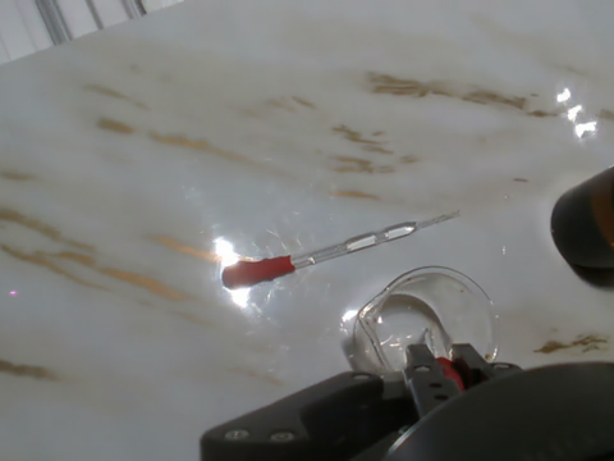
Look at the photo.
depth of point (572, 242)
That's 0.329 metres.
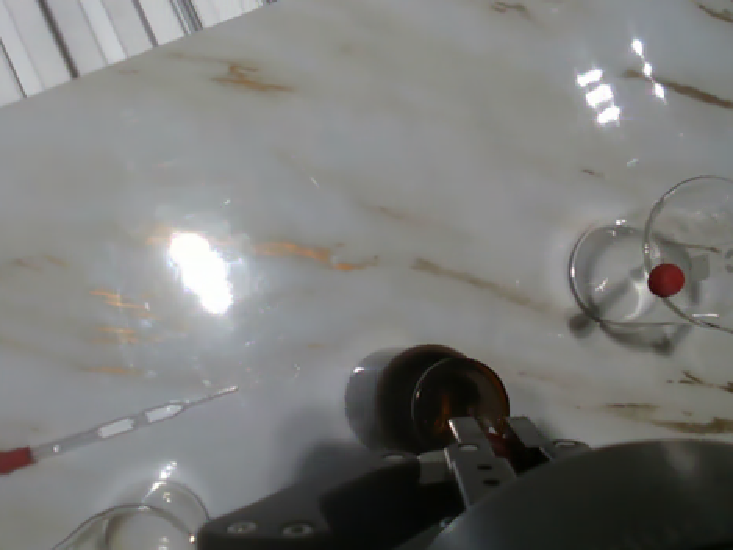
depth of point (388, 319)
That's 0.396 metres.
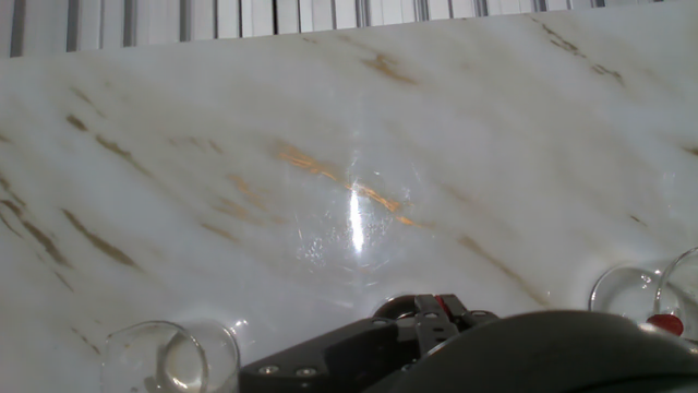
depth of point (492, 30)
That's 0.376 metres.
